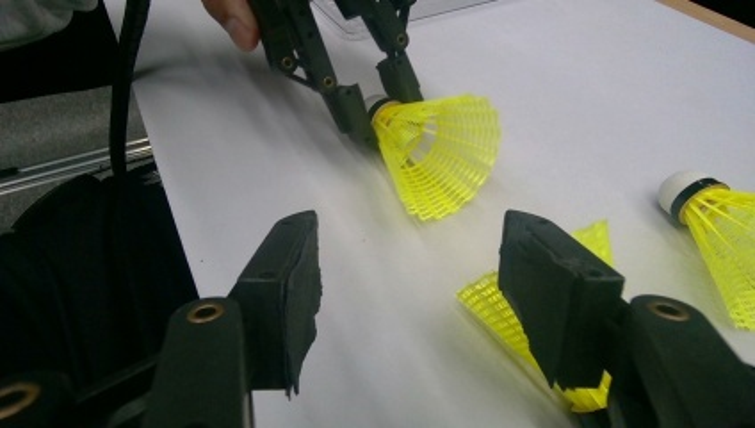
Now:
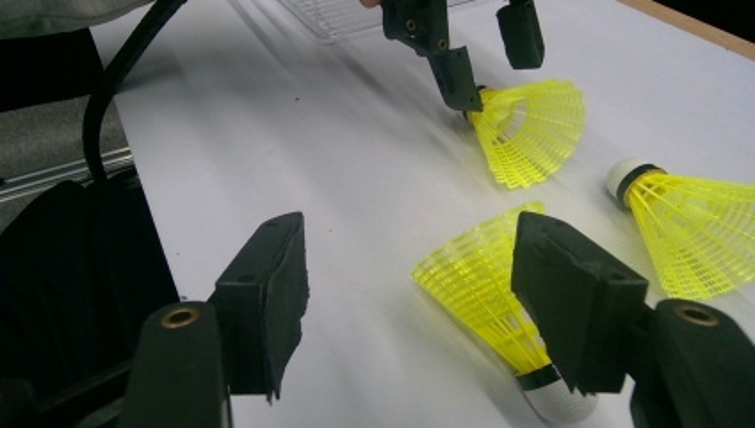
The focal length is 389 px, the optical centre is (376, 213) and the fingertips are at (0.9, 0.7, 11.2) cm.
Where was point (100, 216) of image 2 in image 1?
[117, 214]
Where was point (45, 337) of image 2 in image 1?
[59, 341]
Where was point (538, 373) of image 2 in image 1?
[601, 412]
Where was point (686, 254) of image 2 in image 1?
[751, 276]
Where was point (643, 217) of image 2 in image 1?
[704, 236]
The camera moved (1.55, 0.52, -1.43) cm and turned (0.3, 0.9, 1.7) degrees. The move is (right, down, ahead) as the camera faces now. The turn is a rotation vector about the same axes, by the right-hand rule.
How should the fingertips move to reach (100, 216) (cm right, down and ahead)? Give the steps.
Match in image 1: (117, 214)
Lens distortion: small
With the camera's turn undone = (117, 214) rotated by (-0.3, -0.9, -1.7) degrees = (108, 224)
Shift in x = 108 - 100 = 8 px, too small to triangulate
Depth: about 27.9 cm
Right of the camera: about -20.1 cm
Down from the camera: about 0.2 cm
From the fingertips = (right, down, depth) - fingertips = (-20.1, 0.2, 27.9) - (0.9, 0.7, 11.2) = (-21.0, -0.5, 16.7) cm
Between the fingers? no
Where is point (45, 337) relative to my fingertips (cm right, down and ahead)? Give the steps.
Match in image 1: (59, 341)
Lens distortion: small
With the camera's turn undone = (59, 341) rotated by (-0.3, -0.9, -1.7) degrees = (52, 355)
Shift in y = 355 - 337 = 18 px
Pixels from centre = 355 - 213 = 142 px
Depth = (focal length * move down - pixels from centre * move ahead) / shift = (389 * 0.52 - 142 * (-1.43)) / 18 = (202.28 - (-203.06)) / 18 = 405.34 / 18 = 22.5 cm
Right of the camera: about -19.4 cm
Down from the camera: about 7.3 cm
From the fingertips = (right, down, depth) - fingertips = (-19.4, 7.3, 22.5) - (0.9, 0.7, 11.2) = (-20.3, 6.6, 11.3) cm
Between the fingers? no
